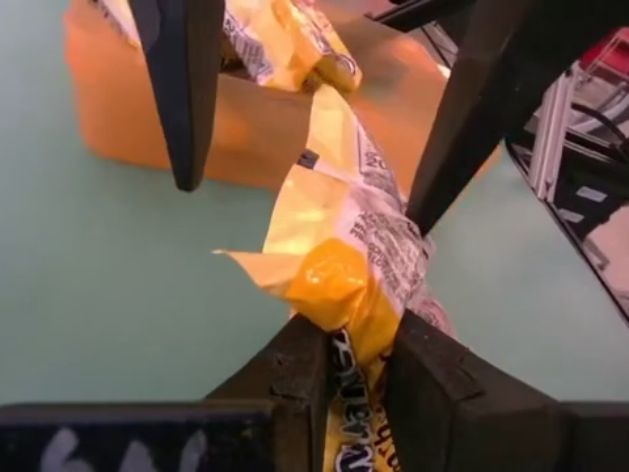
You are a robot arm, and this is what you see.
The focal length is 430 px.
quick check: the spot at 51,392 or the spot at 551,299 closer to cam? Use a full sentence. Checking the spot at 51,392 against the spot at 551,299, the one with less depth is the spot at 51,392.
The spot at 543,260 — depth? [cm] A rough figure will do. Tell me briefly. The scene depth at the spot at 543,260 is 33 cm.
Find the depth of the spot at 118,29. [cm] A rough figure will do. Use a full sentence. The z-distance from the camera to the spot at 118,29 is 19 cm.
